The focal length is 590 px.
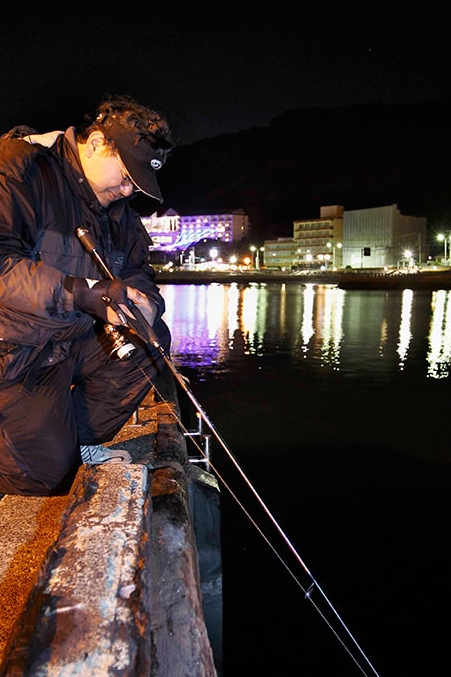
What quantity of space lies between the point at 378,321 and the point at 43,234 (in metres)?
23.8

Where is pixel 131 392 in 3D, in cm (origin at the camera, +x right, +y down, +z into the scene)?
(-55, 32, 351)

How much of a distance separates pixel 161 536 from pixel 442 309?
31946mm

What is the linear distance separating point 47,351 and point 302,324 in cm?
2242

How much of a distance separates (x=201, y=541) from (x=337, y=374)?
10105 millimetres

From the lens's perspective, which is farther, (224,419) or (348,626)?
(224,419)

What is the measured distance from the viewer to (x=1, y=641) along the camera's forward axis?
169cm

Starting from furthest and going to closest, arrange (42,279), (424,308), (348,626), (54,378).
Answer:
(424,308)
(348,626)
(54,378)
(42,279)

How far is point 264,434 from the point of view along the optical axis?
8.49 meters

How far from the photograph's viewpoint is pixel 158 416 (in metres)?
4.00

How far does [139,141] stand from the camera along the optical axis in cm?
300

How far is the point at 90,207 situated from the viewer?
3.18 metres

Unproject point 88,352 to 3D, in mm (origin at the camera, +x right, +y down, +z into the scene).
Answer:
(-794, 85, 3473)

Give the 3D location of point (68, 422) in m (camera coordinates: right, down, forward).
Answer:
(-0.75, 0.41, 2.86)

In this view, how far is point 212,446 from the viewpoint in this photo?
7.89 meters

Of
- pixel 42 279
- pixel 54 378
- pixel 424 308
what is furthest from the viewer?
pixel 424 308

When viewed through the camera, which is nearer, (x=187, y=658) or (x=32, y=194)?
(x=187, y=658)

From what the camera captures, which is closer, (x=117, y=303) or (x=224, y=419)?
(x=117, y=303)

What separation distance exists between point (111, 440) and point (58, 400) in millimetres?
678

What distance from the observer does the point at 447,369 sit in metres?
13.3

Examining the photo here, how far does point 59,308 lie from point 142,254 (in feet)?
4.11

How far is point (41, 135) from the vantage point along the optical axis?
10.0ft

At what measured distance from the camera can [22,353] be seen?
2739 mm
